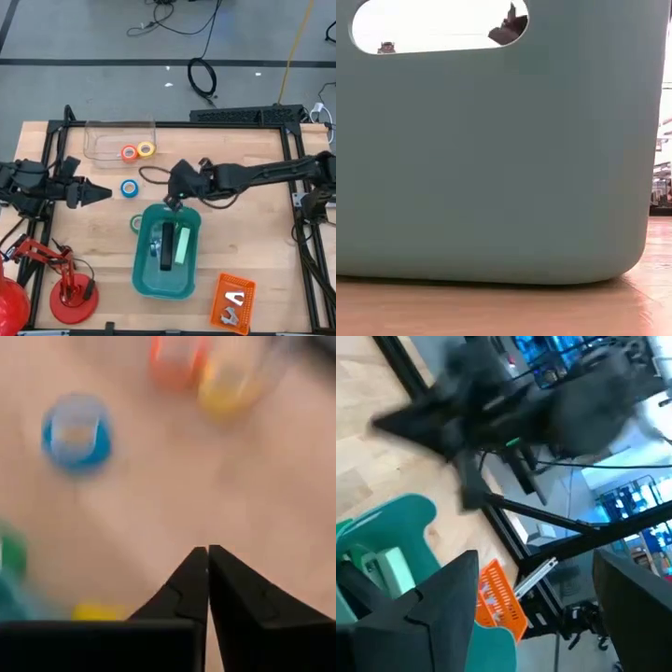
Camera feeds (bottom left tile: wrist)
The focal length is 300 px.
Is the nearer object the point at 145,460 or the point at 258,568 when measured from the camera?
the point at 258,568

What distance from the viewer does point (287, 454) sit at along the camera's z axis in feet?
1.001

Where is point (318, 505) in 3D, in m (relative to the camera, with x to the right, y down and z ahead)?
(0.144, 0.001, 0.286)

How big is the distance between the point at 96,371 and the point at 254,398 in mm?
177

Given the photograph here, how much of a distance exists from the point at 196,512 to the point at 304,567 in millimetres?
109

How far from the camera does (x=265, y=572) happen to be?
26.3 cm

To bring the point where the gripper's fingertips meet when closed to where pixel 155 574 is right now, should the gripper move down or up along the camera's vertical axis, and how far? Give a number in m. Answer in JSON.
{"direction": "down", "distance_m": 0.042}

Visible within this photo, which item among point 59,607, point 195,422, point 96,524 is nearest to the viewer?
point 59,607

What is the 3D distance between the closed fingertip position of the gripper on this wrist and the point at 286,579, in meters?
0.184

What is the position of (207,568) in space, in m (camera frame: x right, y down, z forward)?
(0.011, 0.018, 0.083)

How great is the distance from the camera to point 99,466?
0.290 metres

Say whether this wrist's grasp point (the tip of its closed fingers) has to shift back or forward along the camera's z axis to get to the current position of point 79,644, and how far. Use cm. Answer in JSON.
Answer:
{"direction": "back", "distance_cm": 7.3}

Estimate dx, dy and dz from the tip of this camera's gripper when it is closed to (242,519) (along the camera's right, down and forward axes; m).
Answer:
(0.056, -0.005, 0.172)

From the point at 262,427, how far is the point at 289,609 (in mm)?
285

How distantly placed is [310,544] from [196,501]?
0.112 m

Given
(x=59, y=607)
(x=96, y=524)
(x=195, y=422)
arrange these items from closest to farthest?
1. (x=59, y=607)
2. (x=96, y=524)
3. (x=195, y=422)

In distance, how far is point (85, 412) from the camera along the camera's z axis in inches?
11.91

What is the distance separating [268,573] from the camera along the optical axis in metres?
0.263

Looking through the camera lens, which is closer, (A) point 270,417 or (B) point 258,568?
(B) point 258,568

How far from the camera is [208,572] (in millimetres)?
82

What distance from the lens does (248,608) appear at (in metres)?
0.062

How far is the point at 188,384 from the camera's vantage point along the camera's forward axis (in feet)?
1.045

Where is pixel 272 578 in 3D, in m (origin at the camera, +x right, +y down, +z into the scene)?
(0.092, 0.065, 0.262)

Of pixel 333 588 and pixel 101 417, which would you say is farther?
pixel 101 417

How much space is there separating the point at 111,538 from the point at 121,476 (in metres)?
0.061

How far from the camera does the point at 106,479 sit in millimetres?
294

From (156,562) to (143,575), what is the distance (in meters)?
0.016
